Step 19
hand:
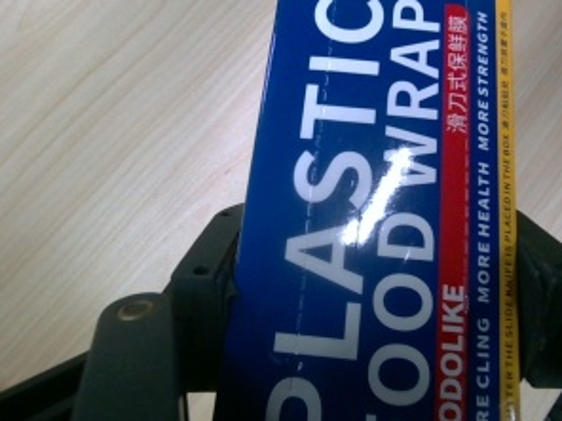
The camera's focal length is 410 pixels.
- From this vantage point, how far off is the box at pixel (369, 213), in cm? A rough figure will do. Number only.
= 8
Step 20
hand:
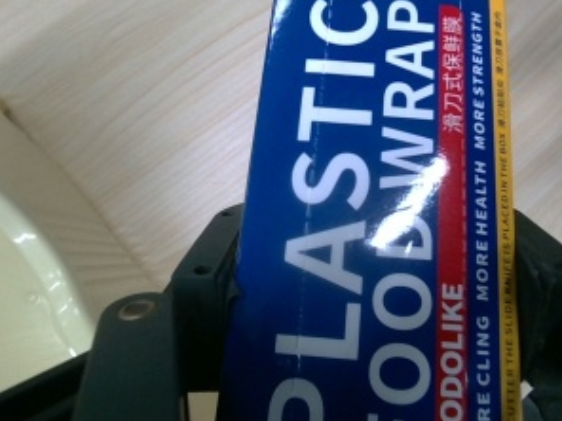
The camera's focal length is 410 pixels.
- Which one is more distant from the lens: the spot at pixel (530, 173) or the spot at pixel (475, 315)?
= spot at pixel (530, 173)
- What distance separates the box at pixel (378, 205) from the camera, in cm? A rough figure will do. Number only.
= 8
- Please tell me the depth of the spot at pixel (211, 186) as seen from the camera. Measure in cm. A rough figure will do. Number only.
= 32
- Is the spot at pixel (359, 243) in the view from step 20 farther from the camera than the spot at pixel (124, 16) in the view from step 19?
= No
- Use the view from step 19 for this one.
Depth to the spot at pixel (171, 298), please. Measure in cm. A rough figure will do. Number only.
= 8
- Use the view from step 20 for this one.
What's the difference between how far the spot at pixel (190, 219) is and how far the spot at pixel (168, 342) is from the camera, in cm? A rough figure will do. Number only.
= 25
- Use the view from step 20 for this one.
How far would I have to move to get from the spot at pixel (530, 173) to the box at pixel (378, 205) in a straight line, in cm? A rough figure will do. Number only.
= 30
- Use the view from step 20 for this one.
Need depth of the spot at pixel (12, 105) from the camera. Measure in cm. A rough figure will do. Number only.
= 32
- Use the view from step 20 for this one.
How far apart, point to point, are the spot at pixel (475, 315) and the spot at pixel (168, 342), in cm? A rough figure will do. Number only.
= 5
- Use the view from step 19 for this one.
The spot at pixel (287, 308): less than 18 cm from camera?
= Yes
